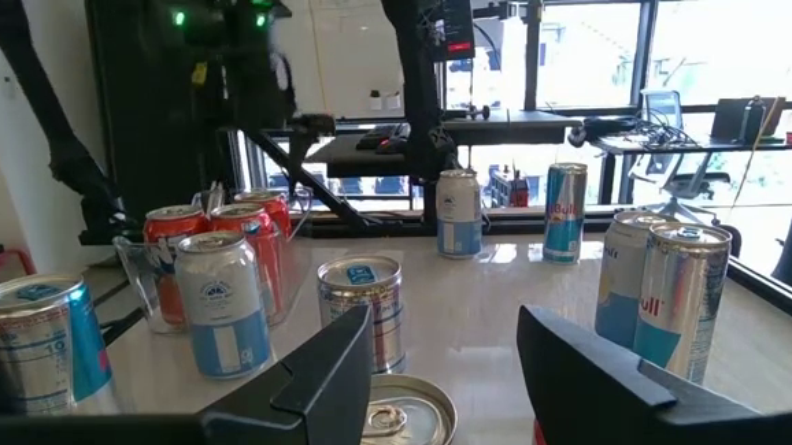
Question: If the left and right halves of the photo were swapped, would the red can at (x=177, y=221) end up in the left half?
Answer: no

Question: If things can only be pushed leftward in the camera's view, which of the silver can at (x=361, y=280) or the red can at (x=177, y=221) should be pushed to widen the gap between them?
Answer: the red can

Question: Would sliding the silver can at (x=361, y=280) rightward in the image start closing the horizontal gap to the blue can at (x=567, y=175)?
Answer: yes

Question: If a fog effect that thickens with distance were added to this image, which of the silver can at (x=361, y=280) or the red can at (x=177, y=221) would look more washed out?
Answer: the red can

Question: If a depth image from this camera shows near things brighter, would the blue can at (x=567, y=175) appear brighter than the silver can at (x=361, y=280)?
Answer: no

